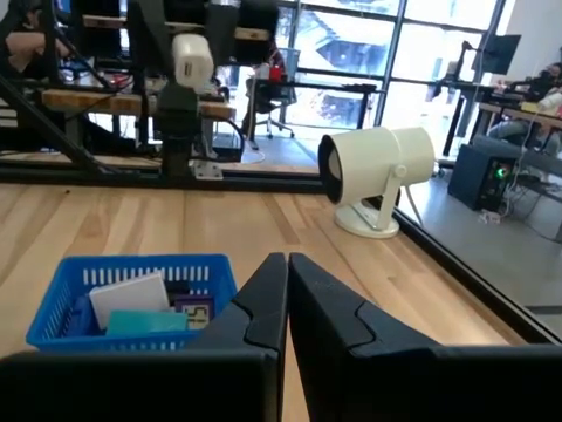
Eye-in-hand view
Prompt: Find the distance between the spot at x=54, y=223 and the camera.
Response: approximately 506 mm

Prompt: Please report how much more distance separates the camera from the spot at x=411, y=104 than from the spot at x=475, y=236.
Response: approximately 1516 mm

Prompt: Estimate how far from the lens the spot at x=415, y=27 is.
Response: approximately 4015 mm

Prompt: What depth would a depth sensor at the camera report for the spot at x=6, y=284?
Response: approximately 374 mm

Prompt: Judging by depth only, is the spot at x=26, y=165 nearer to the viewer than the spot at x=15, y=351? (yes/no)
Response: no

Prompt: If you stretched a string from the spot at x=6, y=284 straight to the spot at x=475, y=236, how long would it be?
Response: approximately 2892 mm

